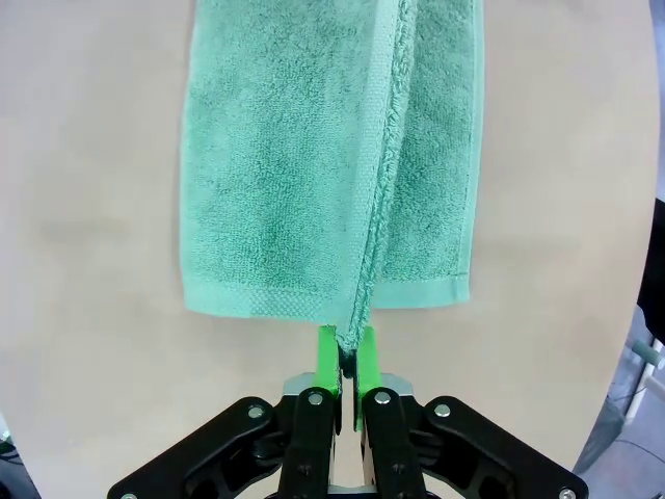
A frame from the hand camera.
The camera depth at pixel (541,209) is 21.6 cm.
The camera depth at pixel (99,247) is 22.1 cm.
The camera depth at pixel (179,413) is 24.8 cm.
